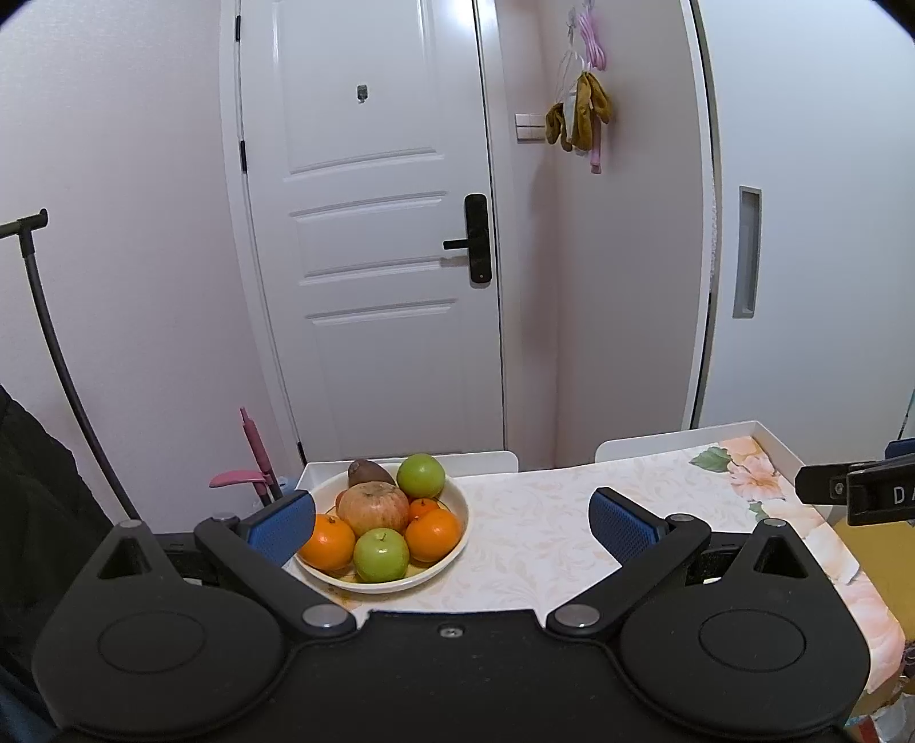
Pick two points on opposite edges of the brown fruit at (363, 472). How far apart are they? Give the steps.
Real size ~ 4.6 cm
Endpoints: (348, 473), (388, 472)
Size in pixels = sqrt((388 - 348)**2 + (473 - 472)**2) = 40 px
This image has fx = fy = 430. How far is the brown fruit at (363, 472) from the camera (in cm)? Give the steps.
Distance = focal length * real size / size in pixels = 430 * 4.6 / 40 = 49.4 cm
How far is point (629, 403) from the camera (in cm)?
82.3
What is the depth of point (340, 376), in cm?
139.9
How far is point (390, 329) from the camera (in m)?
1.336
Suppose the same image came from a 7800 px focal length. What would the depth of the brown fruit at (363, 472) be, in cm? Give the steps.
Distance = focal length * real size / size in pixels = 7800 * 4.6 / 40 = 897.0 cm
